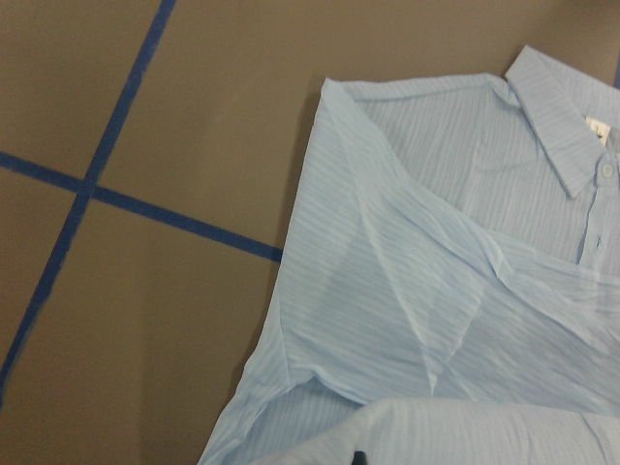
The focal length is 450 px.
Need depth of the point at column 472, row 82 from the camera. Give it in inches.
15
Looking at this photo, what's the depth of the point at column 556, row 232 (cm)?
38
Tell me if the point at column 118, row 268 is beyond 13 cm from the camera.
Yes
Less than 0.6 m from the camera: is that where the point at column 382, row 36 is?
Yes
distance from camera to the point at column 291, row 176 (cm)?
34
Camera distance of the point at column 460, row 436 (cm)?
22
